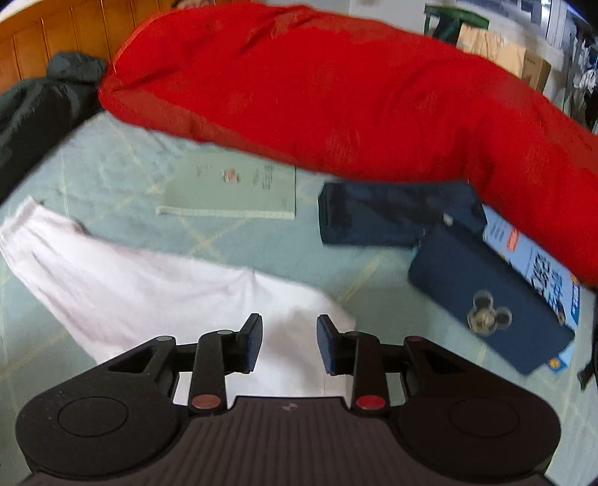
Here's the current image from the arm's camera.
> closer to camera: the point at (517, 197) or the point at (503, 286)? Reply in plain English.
The point at (503, 286) sits closer.
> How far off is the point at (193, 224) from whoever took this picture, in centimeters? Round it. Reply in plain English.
Looks like 33 cm.
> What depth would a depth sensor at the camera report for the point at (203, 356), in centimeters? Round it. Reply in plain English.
The point at (203, 356) sits about 8 cm away.
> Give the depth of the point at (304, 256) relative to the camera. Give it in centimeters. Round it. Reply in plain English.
About 30 cm.
